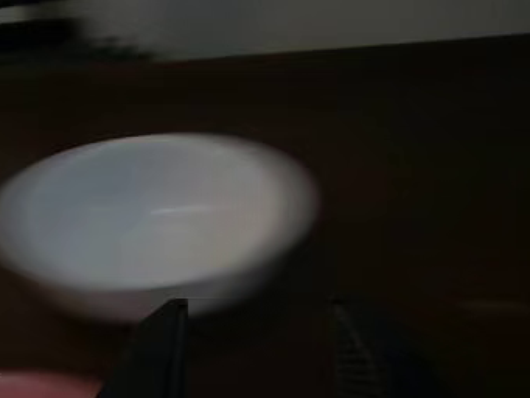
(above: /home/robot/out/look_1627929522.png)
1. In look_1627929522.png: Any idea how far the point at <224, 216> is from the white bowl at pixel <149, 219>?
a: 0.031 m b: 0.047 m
b: 0.047 m
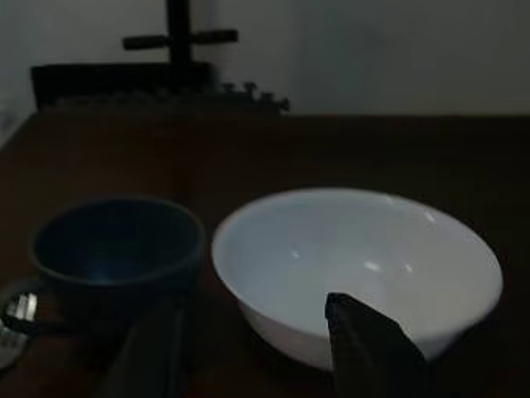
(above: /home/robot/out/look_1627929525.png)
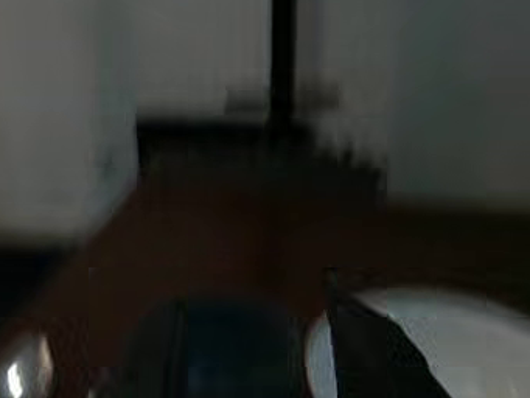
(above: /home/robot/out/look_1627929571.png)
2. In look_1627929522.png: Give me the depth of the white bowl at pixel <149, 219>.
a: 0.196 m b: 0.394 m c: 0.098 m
b: 0.394 m
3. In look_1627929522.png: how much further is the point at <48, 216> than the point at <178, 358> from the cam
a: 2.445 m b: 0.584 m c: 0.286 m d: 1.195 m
c: 0.286 m
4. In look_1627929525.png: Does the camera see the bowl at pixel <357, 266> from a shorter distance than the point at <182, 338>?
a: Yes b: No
b: No
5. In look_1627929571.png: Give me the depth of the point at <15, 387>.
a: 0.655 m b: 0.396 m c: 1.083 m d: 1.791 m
b: 0.396 m
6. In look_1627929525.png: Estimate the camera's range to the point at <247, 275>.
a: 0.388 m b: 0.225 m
a: 0.388 m
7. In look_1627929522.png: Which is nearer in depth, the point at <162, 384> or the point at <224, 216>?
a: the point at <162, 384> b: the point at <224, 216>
a: the point at <162, 384>
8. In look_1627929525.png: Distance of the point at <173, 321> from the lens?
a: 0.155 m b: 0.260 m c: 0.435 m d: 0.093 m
d: 0.093 m
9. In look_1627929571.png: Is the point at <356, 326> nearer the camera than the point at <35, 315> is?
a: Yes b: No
a: Yes
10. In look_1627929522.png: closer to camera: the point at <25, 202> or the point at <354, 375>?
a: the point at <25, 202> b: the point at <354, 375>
b: the point at <354, 375>
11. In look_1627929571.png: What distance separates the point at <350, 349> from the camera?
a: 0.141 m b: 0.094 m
b: 0.094 m
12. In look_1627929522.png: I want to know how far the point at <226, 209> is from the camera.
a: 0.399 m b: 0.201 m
a: 0.399 m
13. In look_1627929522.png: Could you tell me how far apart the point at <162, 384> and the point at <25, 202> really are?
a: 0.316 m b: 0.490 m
a: 0.316 m
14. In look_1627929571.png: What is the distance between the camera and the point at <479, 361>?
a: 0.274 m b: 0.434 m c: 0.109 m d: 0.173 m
b: 0.434 m
